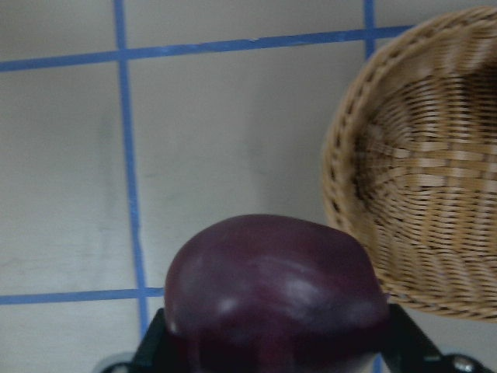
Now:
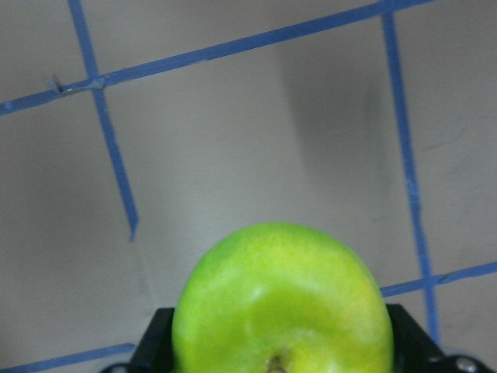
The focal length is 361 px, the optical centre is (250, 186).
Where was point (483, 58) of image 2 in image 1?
[198, 109]
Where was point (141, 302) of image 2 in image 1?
out of view
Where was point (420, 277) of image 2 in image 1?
[135, 286]
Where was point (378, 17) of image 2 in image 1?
[115, 62]
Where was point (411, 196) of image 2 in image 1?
[132, 214]
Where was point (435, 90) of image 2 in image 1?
[157, 128]
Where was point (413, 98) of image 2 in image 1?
[139, 132]
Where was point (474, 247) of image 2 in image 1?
hidden
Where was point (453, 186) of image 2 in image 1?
[168, 212]
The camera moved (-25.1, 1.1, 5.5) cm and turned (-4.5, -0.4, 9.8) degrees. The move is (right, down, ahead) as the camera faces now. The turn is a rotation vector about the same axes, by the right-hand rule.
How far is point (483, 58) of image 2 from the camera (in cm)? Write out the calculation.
Match in image 1: (198, 109)
Lens distortion: small
Without the rotation = (198, 109) rotated by (4.5, 0.4, -9.8) degrees = (185, 89)
Parallax in x = 185 − 483 = -298 px
Pixels from centre = 185 − 250 = -65 px
Depth = (focal length × move right − pixels from centre × move ahead) / parallax = (361 × (-25.1) − (-65) × 5.5) / (-298) = (-9061.1 − (-357.5)) / (-298) = -8703.6 / (-298) = 29.2 cm
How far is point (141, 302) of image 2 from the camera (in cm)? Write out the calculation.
Match in image 1: out of view, so can't triangulate
Estimated depth ≈ 33.3 cm
